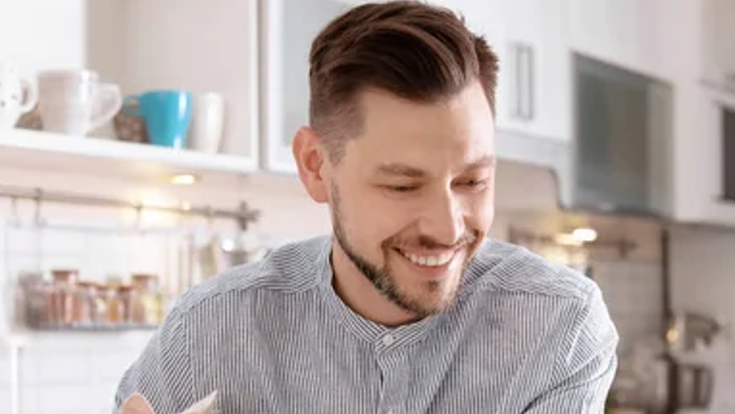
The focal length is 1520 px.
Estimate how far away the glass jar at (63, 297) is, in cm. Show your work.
Endpoints: (64, 268), (64, 326)
Real size ≈ 10.7 cm
Size in pixels = 326 − 268 = 58 px
Distance from the camera = focal length × real size ÷ size in pixels = 1520 × 10.7 ÷ 58 = 280.4 cm
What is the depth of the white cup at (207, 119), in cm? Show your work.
Endpoints: (211, 92), (206, 153)
Real size ≈ 11.5 cm
Size in pixels = √((211 − 206)² + (153 − 92)²) = 61 px
Distance from the camera = focal length × real size ÷ size in pixels = 1520 × 11.5 ÷ 61 = 286.6 cm
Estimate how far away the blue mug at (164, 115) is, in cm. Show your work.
Endpoints: (164, 89), (164, 146)
Real size ≈ 10.4 cm
Size in pixels = 146 − 89 = 57 px
Distance from the camera = focal length × real size ÷ size in pixels = 1520 × 10.4 ÷ 57 = 277.3 cm
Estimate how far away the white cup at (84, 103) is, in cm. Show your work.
Endpoints: (38, 102), (122, 102)
Real size ≈ 14.4 cm
Size in pixels = 122 − 38 = 84 px
Distance from the camera = focal length × real size ÷ size in pixels = 1520 × 14.4 ÷ 84 = 260.6 cm
